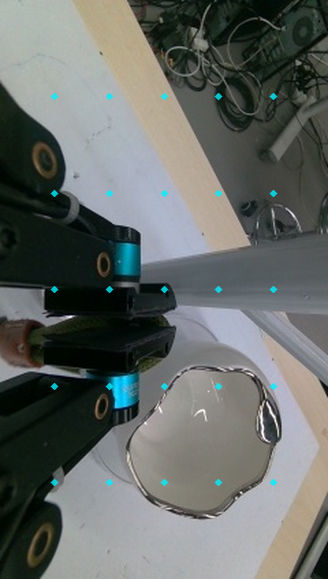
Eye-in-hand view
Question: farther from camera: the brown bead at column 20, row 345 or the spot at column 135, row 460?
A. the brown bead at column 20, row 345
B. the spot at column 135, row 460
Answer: B

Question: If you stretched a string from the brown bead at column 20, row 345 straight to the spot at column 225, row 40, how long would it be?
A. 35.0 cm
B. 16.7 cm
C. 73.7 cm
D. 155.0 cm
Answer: D

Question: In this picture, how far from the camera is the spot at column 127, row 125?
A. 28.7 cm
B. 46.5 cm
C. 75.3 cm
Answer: A

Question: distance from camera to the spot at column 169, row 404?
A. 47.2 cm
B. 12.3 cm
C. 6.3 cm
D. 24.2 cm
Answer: D

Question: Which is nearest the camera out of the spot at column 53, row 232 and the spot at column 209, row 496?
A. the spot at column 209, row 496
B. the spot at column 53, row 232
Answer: B

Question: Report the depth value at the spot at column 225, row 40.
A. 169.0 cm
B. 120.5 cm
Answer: B

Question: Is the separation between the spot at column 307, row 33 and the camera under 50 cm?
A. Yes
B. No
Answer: B

